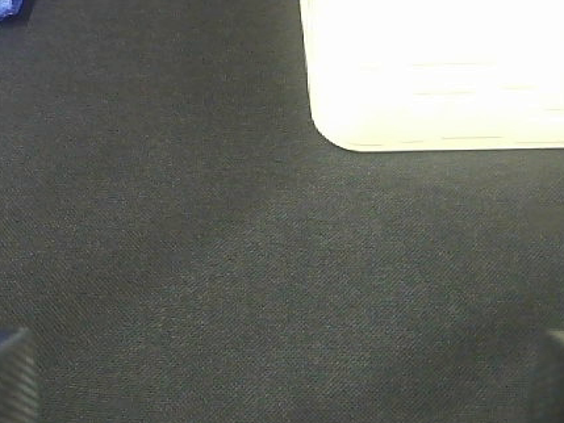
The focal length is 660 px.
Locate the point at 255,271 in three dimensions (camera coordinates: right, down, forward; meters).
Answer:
(-0.015, 0.033, 0.366)

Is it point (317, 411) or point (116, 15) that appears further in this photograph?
point (116, 15)

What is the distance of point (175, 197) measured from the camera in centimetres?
39.2

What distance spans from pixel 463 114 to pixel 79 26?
27.5cm

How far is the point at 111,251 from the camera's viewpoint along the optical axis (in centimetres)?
37.2

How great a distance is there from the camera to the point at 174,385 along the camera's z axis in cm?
33.1

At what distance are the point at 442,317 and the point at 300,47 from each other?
8.56 inches

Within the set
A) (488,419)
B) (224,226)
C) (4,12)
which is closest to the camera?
(488,419)

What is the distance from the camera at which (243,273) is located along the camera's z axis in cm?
36.6

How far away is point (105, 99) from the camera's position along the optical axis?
0.43 metres

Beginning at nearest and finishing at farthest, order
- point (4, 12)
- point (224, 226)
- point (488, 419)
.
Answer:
point (488, 419), point (224, 226), point (4, 12)

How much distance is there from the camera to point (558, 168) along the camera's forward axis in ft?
1.34

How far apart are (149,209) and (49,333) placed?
0.289 ft

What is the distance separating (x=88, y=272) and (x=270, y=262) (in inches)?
3.94

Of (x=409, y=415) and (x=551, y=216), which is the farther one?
(x=551, y=216)

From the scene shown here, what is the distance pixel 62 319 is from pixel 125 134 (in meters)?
0.13

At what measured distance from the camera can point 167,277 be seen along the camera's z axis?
1.192 feet

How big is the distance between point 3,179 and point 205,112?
5.10 inches

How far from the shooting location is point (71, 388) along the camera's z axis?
0.33 m

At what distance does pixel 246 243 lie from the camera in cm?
37.6

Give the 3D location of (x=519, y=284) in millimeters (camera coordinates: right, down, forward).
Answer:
(131, 40, 364)

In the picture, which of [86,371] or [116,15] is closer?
[86,371]

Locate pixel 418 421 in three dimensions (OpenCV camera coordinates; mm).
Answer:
(67, 103, 323)
